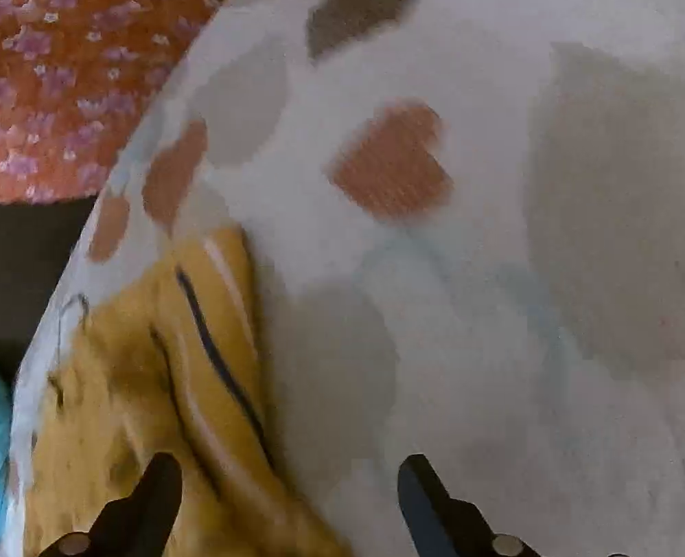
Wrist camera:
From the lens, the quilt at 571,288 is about 12.3 cm away.
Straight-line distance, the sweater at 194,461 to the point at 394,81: 20.4 cm.
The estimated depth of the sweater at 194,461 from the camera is 17.0 cm.
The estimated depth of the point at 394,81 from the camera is 19.0 cm.
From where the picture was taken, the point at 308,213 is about 20.0 cm away.
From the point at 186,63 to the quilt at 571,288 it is 37.0 cm.
